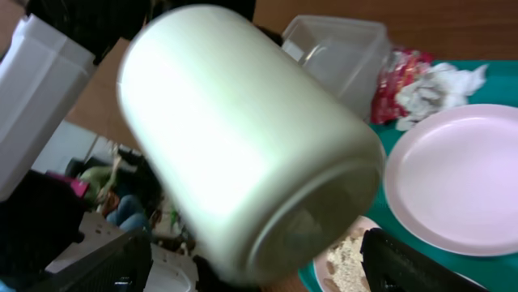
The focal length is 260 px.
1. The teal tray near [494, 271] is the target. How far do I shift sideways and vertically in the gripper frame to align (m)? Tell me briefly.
It's 0.25 m right and 0.16 m down.
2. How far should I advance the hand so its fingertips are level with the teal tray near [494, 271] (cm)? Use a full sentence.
Projected onto the approach axis, the distance from the fingertips to the teal tray near [494, 271] comes to 12 cm.
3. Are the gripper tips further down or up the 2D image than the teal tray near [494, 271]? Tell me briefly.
In the 2D image, the gripper tips appear further up.
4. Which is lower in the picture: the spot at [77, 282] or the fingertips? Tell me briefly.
In the picture, the spot at [77, 282] appears lower than the fingertips.
